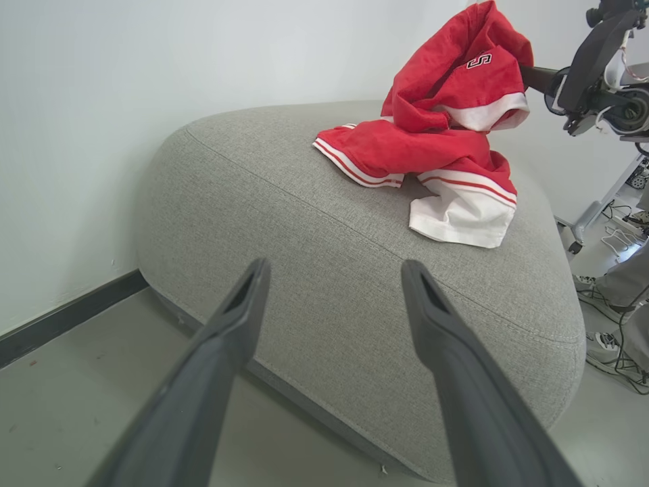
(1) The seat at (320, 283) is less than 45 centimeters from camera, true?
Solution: yes
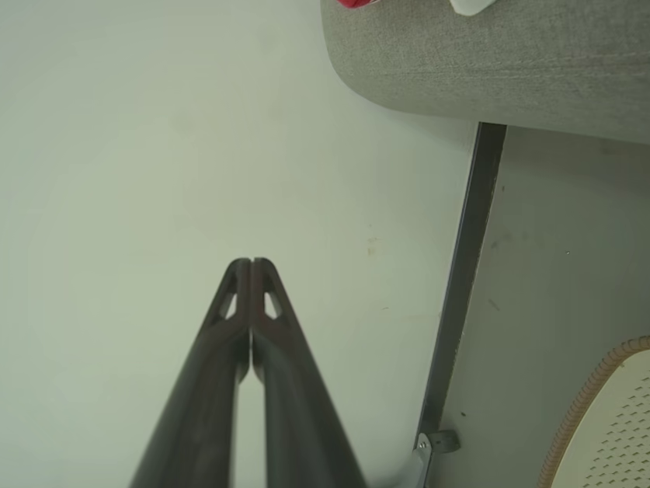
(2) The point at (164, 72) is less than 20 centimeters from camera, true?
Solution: no
